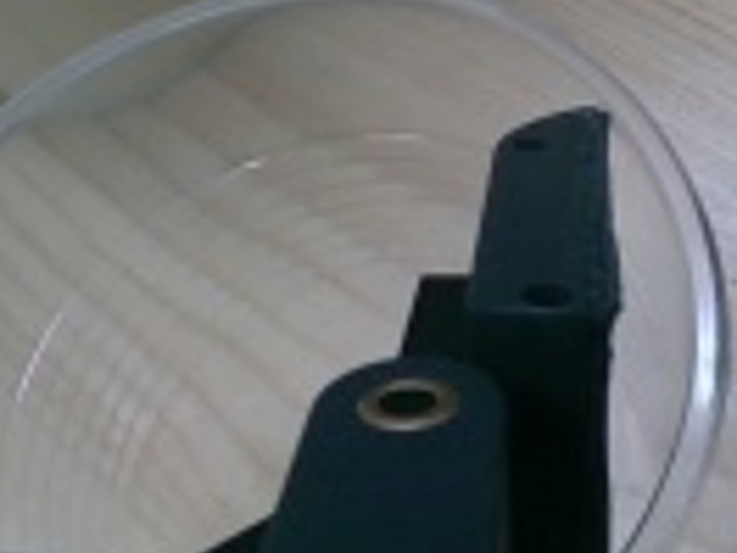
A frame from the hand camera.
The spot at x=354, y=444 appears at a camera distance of 7 cm.
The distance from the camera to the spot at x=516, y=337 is 8 cm.
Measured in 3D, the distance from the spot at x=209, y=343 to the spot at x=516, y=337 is 14 cm.
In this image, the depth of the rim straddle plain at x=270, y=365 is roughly 21 cm.
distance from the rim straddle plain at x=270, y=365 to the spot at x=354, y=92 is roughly 5 cm
